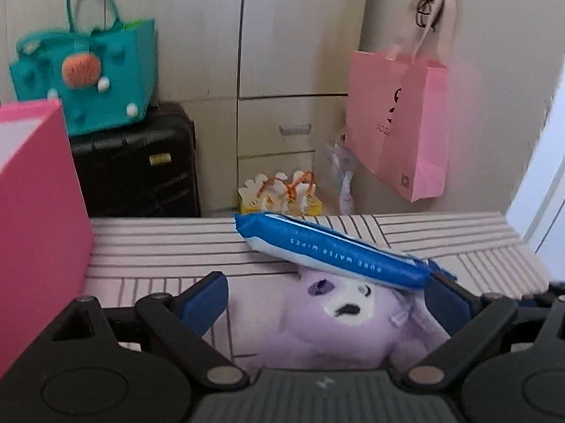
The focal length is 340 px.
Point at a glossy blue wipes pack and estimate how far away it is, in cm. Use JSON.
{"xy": [332, 252], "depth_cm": 18.4}
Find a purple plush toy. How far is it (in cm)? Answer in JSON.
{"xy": [320, 326], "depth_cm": 15.6}
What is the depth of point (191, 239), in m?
0.241
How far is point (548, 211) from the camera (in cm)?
53.2
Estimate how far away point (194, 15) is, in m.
0.725
